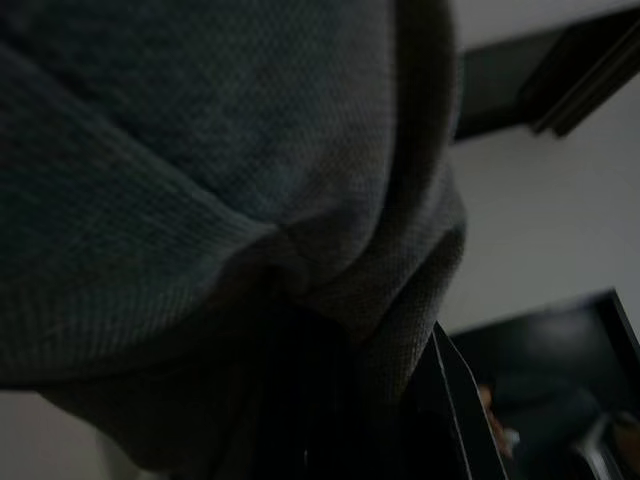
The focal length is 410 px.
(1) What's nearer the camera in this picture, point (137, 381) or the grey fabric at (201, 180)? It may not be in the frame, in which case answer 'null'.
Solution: grey fabric at (201, 180)
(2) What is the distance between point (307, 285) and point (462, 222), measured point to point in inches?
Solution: 1.2
